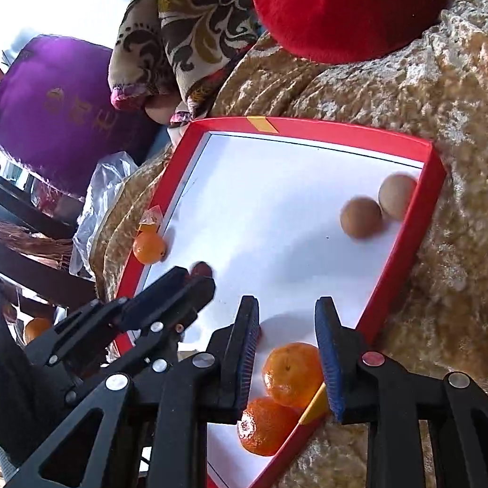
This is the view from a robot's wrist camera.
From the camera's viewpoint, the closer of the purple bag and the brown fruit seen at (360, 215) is the brown fruit.
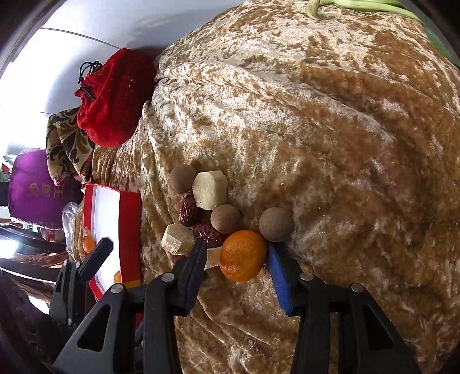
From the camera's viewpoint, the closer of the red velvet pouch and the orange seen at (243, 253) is the orange.
